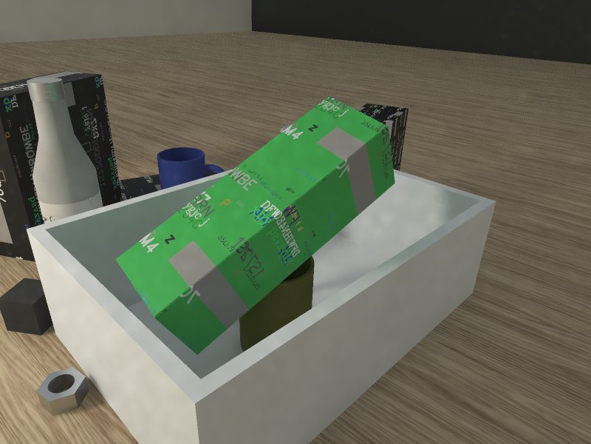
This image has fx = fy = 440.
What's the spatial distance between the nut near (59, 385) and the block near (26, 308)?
95 millimetres.
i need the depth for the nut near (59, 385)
379 millimetres.
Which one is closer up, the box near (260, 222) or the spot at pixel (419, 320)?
The box near (260, 222).
